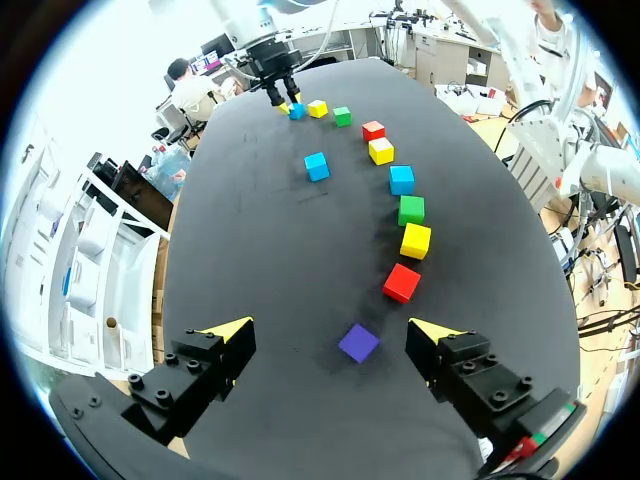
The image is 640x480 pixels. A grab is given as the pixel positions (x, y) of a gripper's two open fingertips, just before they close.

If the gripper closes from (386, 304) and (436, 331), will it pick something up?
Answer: No

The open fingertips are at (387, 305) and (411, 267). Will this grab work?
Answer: Yes

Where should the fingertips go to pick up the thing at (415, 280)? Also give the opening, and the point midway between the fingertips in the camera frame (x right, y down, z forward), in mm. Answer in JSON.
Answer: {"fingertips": [[380, 275], [419, 296]], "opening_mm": 53, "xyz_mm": [80, 47, 228]}

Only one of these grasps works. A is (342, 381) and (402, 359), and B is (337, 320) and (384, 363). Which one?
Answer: B

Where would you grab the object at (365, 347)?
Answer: [[342, 327], [377, 357]]

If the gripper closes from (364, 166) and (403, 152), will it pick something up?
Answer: Yes

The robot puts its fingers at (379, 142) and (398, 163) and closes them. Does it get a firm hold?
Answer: Yes

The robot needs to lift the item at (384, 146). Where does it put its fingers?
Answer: [[364, 159], [396, 150]]

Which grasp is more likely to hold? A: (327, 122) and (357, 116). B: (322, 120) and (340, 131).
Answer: A

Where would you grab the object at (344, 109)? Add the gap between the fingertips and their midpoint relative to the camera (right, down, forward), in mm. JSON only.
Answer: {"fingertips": [[330, 122], [354, 117]], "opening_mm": 52, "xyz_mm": [27, -259, 382]}

